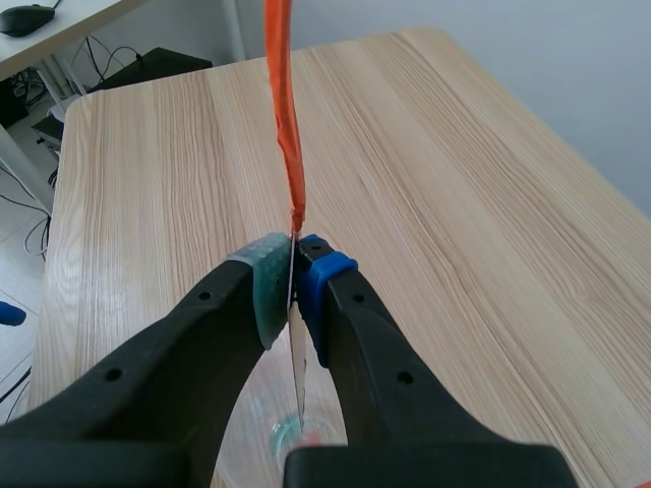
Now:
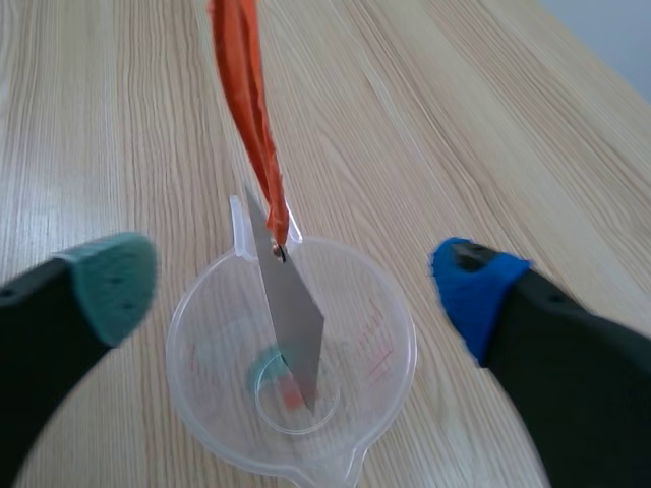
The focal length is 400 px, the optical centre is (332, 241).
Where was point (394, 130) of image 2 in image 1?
[383, 224]
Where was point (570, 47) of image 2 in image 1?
[536, 131]
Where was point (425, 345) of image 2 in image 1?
hidden
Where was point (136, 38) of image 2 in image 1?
[175, 158]
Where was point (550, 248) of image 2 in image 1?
[515, 321]
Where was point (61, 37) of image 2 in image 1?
[119, 163]
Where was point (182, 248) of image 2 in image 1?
hidden
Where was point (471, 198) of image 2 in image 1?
[448, 280]
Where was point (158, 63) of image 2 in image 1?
[193, 179]
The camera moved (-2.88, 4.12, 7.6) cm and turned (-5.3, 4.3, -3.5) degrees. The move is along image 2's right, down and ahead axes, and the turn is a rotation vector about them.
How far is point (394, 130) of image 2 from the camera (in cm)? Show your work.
Match in image 1: (383, 224)
Lens distortion: small
Corrected for the turn = (383, 224) rotated by (5.3, -4.3, 3.5) degrees = (355, 189)
Parallax in y = 189 - 130 = 59 px
Pixels from centre = 189 - 241 = -52 px
Depth = (focal length · move down - pixels from centre · move ahead) / parallax = (400 · 4.12 - (-52) · 7.6) / 59 = (1648 - (-395.2)) / 59 = 2043.2 / 59 = 34.6 cm
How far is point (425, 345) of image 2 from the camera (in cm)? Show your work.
Match in image 1: hidden, so can't triangulate
Depth ≈ 24.6 cm
